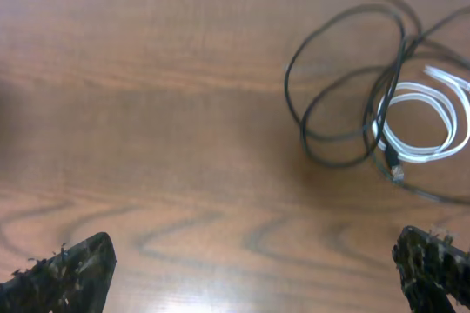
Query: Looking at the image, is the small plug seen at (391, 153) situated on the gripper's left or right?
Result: right
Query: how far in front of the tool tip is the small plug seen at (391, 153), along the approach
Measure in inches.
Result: 10.2 in
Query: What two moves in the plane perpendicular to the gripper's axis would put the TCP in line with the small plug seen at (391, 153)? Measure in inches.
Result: right by 7.2 in / down by 3.0 in
